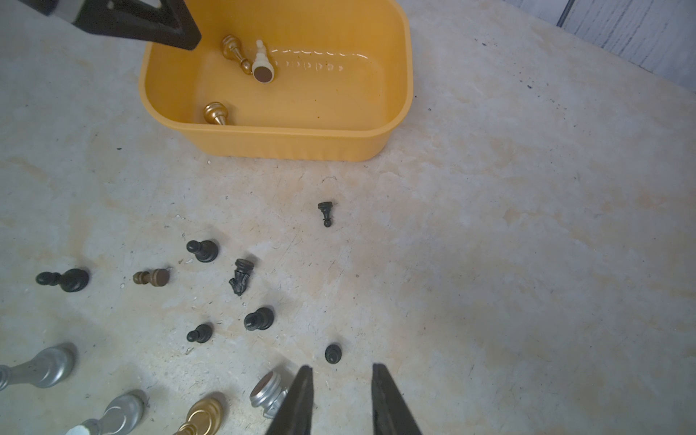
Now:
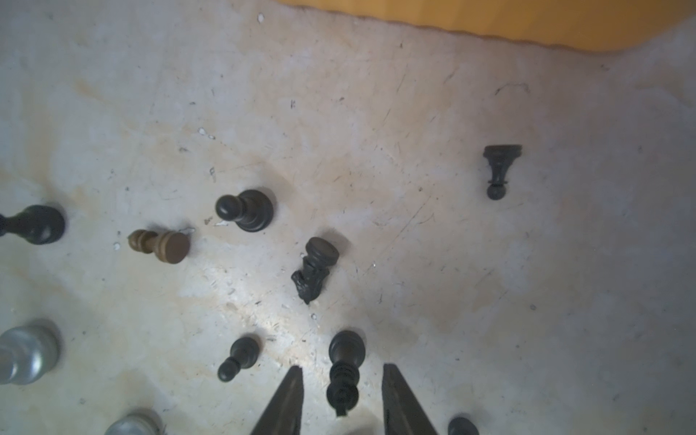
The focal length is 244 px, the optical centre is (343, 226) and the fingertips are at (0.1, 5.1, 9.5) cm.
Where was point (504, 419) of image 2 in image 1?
[355, 340]
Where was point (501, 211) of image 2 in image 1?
[334, 232]
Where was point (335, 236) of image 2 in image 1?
[253, 257]
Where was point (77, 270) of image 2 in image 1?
[94, 305]
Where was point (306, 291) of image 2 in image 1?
[238, 288]
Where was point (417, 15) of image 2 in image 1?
[277, 155]
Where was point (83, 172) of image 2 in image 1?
[104, 247]
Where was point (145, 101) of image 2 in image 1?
[146, 205]
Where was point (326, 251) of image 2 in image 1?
[247, 263]
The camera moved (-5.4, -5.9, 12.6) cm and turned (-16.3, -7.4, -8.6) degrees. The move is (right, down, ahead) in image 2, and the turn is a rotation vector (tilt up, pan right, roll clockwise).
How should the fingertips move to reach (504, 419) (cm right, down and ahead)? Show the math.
Same point in image 1: (355, 340)
Lens distortion: small
Corrected for the turn = (355, 340) rotated by (16.3, 7.4, 8.6) degrees = (374, 267)
Disparity in y = 267 - 419 = -152 px
Pixels from centre = 267 - 226 = 41 px
Depth = (focal length * move down - pixels from centre * move ahead) / disparity = (244 * (-5.9) - 41 * 12.6) / (-152) = (-1439.6 - 516.6) / (-152) = -1956.2 / (-152) = 12.9 cm
Right of the camera ~ 8.5 cm
Down from the camera ~ 9.5 cm
Offset = (right, down, depth) - fingertips = (8.5, 9.5, 12.9) - (0.1, 5.1, 9.5) = (8.4, 4.4, 3.4) cm
Would the fingertips close on that exact spot? no
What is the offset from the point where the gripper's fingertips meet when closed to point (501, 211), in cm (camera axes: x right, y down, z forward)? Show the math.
Same point in image 1: (334, 232)
Lens distortion: small
Corrected for the turn = (334, 232) rotated by (16.3, 7.4, 8.6) degrees = (370, 162)
Disparity in x = 370 - 501 = -131 px
Pixels from centre = 370 - 343 = 27 px
Depth = (focal length * move right - pixels from centre * move ahead) / disparity = (244 * (-5.4) - 27 * 12.6) / (-131) = (-1317.6 - 340.2) / (-131) = -1657.8 / (-131) = 12.7 cm
Right of the camera = (x - centre x) * depth / focal length = (501 - 343) * 12.7 / 244 = 8.2 cm
Down from the camera = (y - centre y) * depth / focal length = (211 - 226) * 12.7 / 244 = -0.8 cm
Offset = (right, down, depth) - fingertips = (8.2, -0.8, 12.7) - (0.1, 5.1, 9.5) = (8.1, -5.9, 3.2) cm
Would the fingertips close on that exact spot? no
